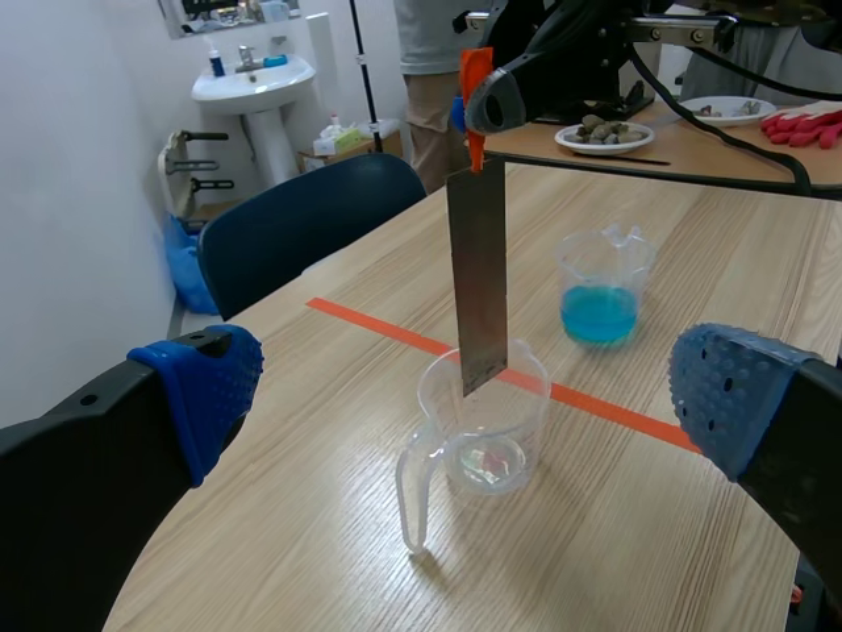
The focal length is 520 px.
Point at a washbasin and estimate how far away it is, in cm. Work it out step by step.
Pixel: (238, 92)
Edges: (192, 98), (314, 76)
Apparent span = sqrt((314 - 192)**2 + (98 - 76)**2) = 124 px
Actual span ~ 54.5 cm
Distance from the camera = focal length * actual span / apparent span = 520 * 54.5 / 124 = 228.5 cm
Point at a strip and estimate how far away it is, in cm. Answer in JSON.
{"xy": [569, 395], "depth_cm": 46.7}
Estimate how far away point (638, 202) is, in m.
0.780
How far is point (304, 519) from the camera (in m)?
0.394
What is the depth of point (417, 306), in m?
0.620
